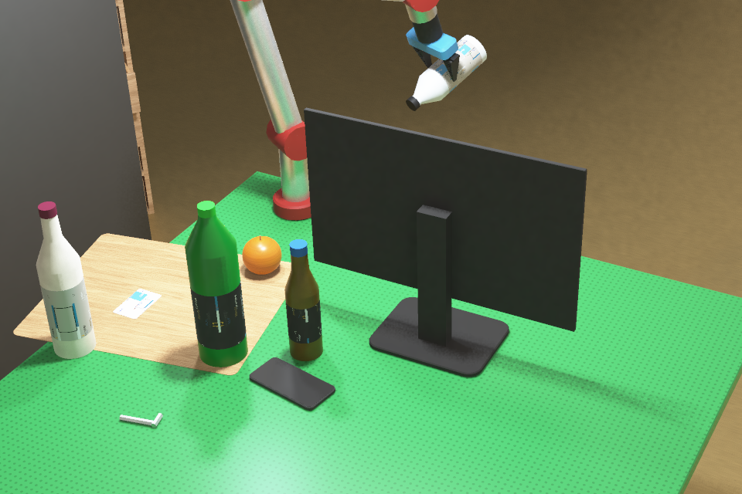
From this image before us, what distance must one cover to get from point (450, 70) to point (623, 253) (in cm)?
122.1

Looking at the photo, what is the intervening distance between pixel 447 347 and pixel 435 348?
0.068ft

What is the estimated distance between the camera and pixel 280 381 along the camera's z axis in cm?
220.2

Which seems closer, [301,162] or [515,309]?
[515,309]

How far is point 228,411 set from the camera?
215.4 centimetres

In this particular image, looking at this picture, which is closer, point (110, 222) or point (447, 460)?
point (447, 460)

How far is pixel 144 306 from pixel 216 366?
246 millimetres

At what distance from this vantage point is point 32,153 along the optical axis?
269.0 centimetres

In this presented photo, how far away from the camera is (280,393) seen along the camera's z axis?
217.7cm

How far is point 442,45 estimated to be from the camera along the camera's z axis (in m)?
2.612

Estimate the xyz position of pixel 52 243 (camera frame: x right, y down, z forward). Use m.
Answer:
(-0.548, -0.006, 2.176)

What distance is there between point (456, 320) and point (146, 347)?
1.867 ft

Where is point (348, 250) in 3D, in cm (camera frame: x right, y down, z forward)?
(-4.1, 0.6, 229.8)

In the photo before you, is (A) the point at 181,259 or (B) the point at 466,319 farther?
(A) the point at 181,259

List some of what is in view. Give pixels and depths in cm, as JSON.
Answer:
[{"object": "bottle", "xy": [216, 290], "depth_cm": 216.1}]

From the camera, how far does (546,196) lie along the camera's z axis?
6.666 feet

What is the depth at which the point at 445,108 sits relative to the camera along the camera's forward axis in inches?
176.27

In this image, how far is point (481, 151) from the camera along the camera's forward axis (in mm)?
2047
